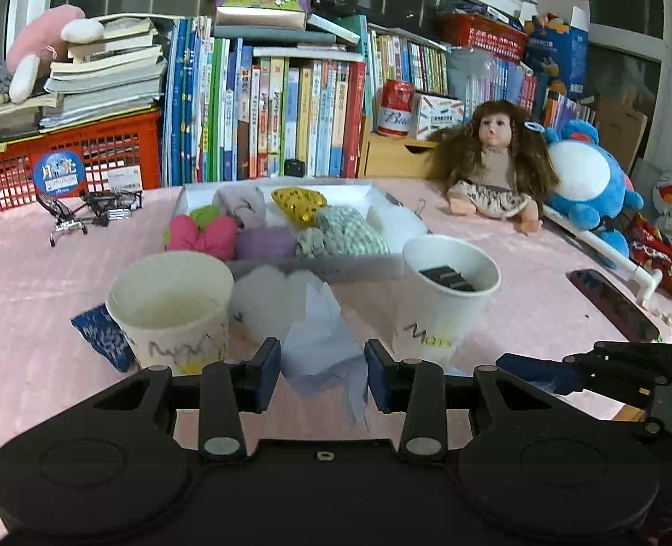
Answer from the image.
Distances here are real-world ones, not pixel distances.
Pixel (250, 65) and pixel (562, 21) sit about 79 centimeters from each other.
The segment joining pixel (361, 206) and pixel (70, 226) has a length of 44 centimeters.
Pixel (441, 102) appears at a camera distance of 63 centimeters.
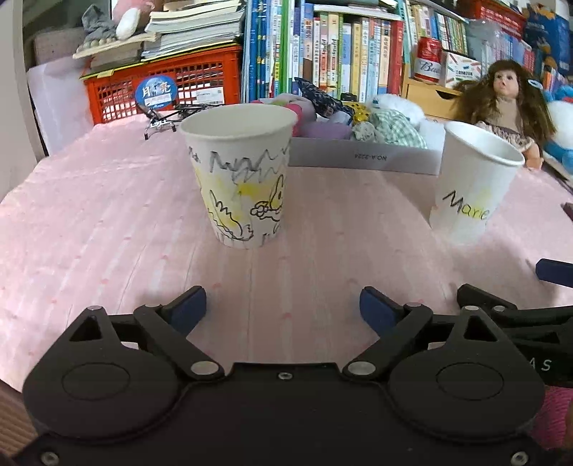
Pixel (277, 285) and pixel (364, 283) sit about 6 centimeters from each other.
The segment joining pixel (80, 277) and pixel (246, 378) has a length of 18 centimeters.
Pixel (80, 277) appears at a camera distance of 16 centimeters.
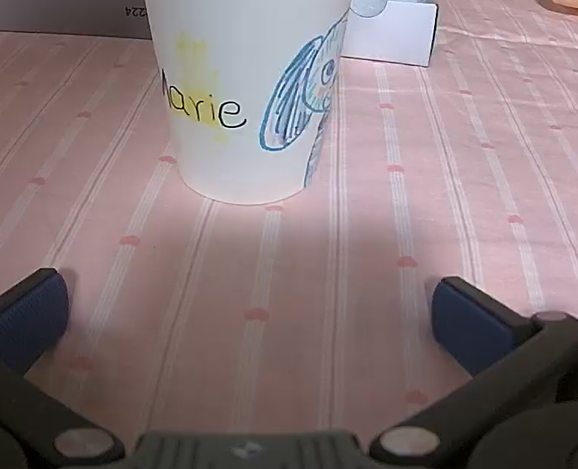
Pixel (239, 400) and pixel (140, 289) sit about 5 centimeters from each other.
The segment joining pixel (28, 342) and pixel (245, 295) has a length of 7 centimeters.
Pixel (308, 264) appears at a camera distance of 17 centimeters.
